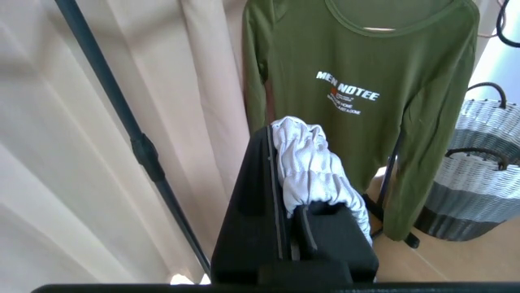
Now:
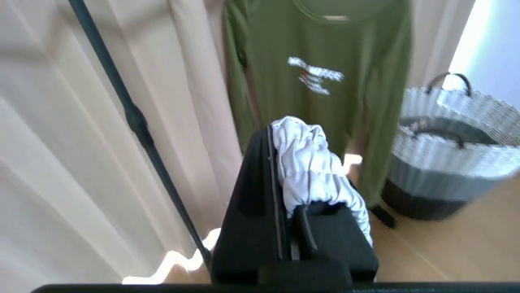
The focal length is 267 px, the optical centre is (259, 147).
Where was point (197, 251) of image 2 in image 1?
[202, 270]
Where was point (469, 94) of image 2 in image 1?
[503, 107]
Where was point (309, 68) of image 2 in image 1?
[341, 87]
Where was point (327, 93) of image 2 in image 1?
[359, 114]
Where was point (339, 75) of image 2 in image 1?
[375, 95]
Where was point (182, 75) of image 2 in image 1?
[193, 88]
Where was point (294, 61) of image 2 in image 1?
[324, 77]
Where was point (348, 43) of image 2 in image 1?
[391, 58]
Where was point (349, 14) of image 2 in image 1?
[396, 26]
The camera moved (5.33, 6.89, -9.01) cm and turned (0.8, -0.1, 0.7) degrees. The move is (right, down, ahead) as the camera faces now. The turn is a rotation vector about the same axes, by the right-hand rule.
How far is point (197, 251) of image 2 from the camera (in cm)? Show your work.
In image 1: (202, 270)
Lens distortion: small
With the camera's turn undone = (202, 270) rotated by (-0.8, 0.1, -0.7) degrees = (204, 275)
Shift in y = 275 - 251 = 24 px
Pixels from centre = 275 - 147 = 128 px
Depth = (focal length * move down - pixels from centre * move ahead) / shift = (267 * 6.89 - 128 * (-9.01)) / 24 = (1839.63 - (-1153.28)) / 24 = 2992.91 / 24 = 124.7 cm
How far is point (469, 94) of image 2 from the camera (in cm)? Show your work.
In image 1: (503, 107)
Lens distortion: small
With the camera's turn undone = (503, 107) rotated by (-0.8, 0.1, -0.7) degrees = (503, 108)
Shift in x = 503 - 469 = 34 px
Pixels from centre = 503 - 259 = 244 px
Depth = (focal length * move right - pixels from centre * move ahead) / shift = (267 * 5.33 - 244 * (-9.01)) / 34 = (1423.11 - (-2198.44)) / 34 = 3621.55 / 34 = 106.5 cm
